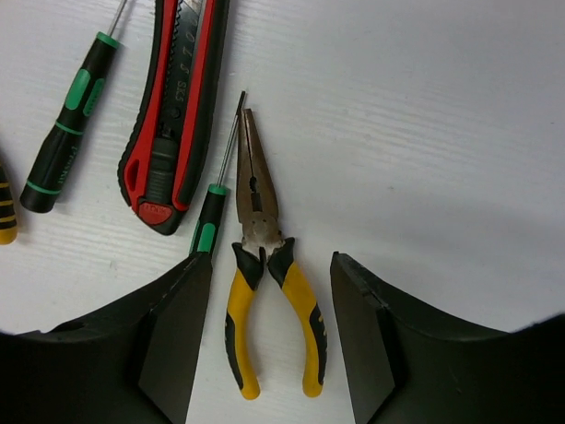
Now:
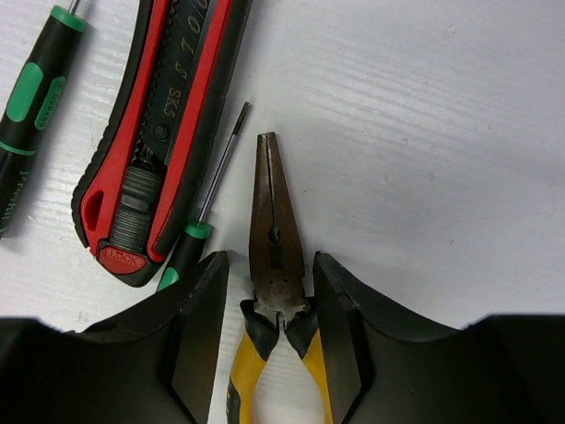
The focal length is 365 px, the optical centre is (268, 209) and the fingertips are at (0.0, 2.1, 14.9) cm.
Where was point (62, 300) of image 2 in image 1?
[105, 250]
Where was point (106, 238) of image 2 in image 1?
[143, 195]
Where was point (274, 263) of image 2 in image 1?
[255, 206]
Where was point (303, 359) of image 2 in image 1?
[282, 287]
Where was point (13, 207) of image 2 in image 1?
[66, 174]
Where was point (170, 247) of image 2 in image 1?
[189, 197]
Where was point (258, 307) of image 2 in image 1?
[245, 244]
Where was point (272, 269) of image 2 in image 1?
[253, 212]
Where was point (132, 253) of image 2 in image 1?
[162, 205]
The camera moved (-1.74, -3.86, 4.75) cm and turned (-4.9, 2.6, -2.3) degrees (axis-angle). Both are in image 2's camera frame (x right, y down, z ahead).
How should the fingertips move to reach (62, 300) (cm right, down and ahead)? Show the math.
Match in image 1: (105, 250)
Lens distortion: small
Corrected for the turn = (105, 250) rotated by (4.9, -2.6, 2.3) degrees = (85, 212)
Disparity in y = 212 - 300 = -88 px
Pixels from centre = 212 - 209 = 3 px
Depth = (focal length * move down - pixels from centre * move ahead) / disparity = (365 * (-3.86) - 3 * 4.75) / (-88) = (-1408.9 - 14.25) / (-88) = -1423.15 / (-88) = 16.2 cm
Right of the camera = (x - centre x) * depth / focal length = (62 - 268) * 16.2 / 365 = -9.1 cm
Down from the camera = (y - centre y) * depth / focal length = (300 - 209) * 16.2 / 365 = 4.0 cm
Offset = (right, down, depth) - fingertips = (-9.1, 4.0, 16.2) - (0.0, 2.1, 14.9) = (-9.1, 1.9, 1.3) cm
Between the fingers? no
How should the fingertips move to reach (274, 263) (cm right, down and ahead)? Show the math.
Match in image 1: (255, 206)
Lens distortion: small
Corrected for the turn = (255, 206) rotated by (4.9, -2.6, 2.3) degrees = (239, 174)
Disparity in y = 174 - 263 = -89 px
Pixels from centre = 174 - 209 = -35 px
Depth = (focal length * move down - pixels from centre * move ahead) / disparity = (365 * (-3.86) - (-35) * 4.75) / (-89) = (-1408.9 - (-166.25)) / (-89) = -1242.65 / (-89) = 14.0 cm
Right of the camera = (x - centre x) * depth / focal length = (274 - 268) * 14.0 / 365 = 0.2 cm
Down from the camera = (y - centre y) * depth / focal length = (263 - 209) * 14.0 / 365 = 2.1 cm
Offset = (right, down, depth) - fingertips = (0.2, 2.1, 14.0) - (0.0, 2.1, 14.9) = (0.2, 0.0, -0.9) cm
Between the fingers? yes
